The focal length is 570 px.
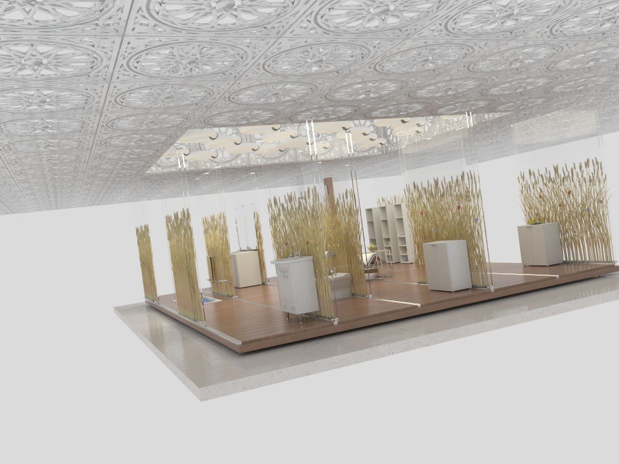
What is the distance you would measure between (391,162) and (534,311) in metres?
7.99

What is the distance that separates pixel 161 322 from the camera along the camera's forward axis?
1034 centimetres

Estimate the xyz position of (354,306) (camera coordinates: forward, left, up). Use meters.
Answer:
(8.19, -0.64, -1.07)

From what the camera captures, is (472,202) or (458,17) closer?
(458,17)

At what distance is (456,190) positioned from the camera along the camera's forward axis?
8492 mm

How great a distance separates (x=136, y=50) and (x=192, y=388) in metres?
3.27

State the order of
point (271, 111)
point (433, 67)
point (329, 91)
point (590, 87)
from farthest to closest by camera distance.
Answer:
point (590, 87) → point (271, 111) → point (329, 91) → point (433, 67)

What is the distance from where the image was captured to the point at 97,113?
641 centimetres

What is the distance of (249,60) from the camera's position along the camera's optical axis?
5.20 m

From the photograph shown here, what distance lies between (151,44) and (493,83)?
4.91m

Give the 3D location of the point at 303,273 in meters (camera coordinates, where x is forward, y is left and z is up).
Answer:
(7.36, 0.08, -0.54)

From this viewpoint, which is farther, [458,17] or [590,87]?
[590,87]

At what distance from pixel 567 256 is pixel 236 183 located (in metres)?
7.76

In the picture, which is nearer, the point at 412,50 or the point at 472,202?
the point at 412,50

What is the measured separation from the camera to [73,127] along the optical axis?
6.99 meters

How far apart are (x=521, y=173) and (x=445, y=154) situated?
2.74 m

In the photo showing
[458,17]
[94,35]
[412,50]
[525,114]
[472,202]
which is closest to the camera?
[94,35]

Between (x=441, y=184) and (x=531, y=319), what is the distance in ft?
8.50

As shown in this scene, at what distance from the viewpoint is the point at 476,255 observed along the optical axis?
8283mm

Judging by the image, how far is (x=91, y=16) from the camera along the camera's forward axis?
3764 millimetres

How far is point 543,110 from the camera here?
10716 millimetres

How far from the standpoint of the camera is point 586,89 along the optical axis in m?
9.04

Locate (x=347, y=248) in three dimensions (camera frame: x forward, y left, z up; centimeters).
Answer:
(921, -61, -27)
